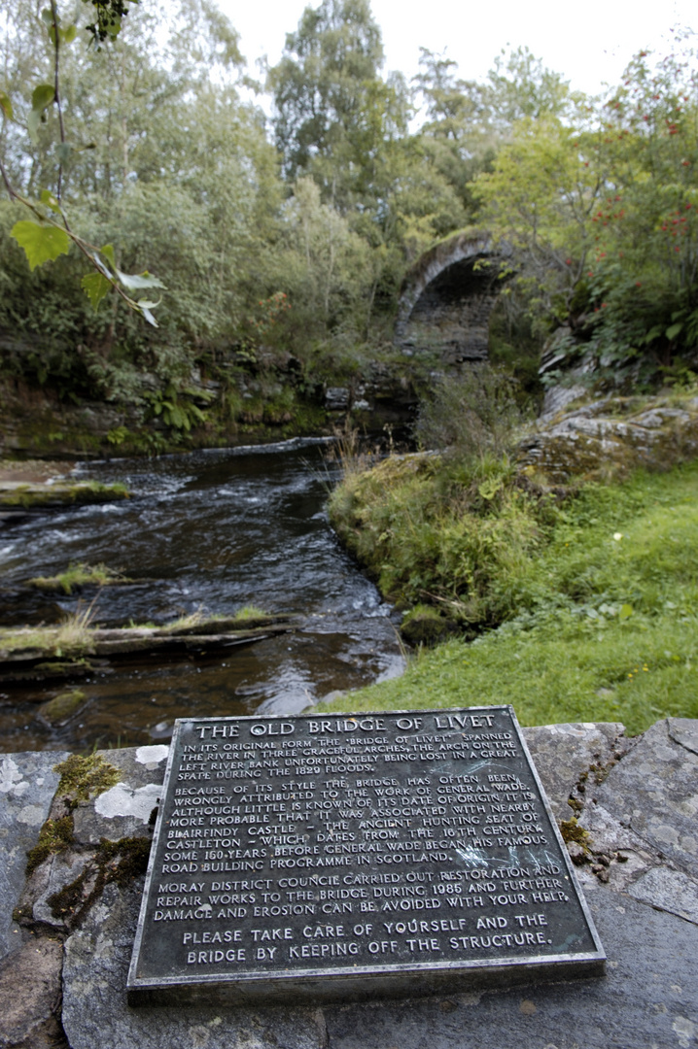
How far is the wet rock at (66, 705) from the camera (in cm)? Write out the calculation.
Opposite edges: (42, 721), (85, 694)
True span ≈ 35.4 cm
Apparent span = √((85 − 42)² + (721 − 694)²) = 51 px
Focal length ≈ 590 px
Distance = focal length × true span ÷ apparent span = 590 × 35.4 ÷ 51 = 409.5 cm
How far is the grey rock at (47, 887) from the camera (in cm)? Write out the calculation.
Opposite edges: (94, 848), (20, 925)
True span ≈ 36.3 cm
Apparent span = √((94 − 20)² + (925 − 848)²) = 107 px
Distance = focal length × true span ÷ apparent span = 590 × 36.3 ÷ 107 = 200.2 cm
